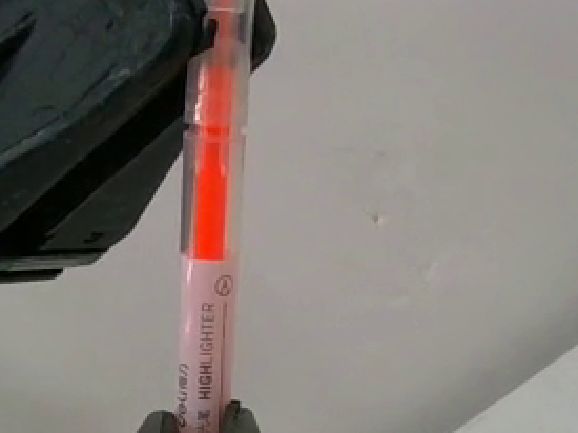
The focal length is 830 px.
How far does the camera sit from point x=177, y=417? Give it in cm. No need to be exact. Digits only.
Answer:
13
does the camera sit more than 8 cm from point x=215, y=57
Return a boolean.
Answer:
True
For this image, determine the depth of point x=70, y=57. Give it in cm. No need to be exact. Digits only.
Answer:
14
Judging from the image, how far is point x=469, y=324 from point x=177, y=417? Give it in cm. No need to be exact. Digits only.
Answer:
59
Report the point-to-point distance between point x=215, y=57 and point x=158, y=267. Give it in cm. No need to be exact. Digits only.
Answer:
52
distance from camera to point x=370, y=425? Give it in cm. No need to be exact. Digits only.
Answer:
70
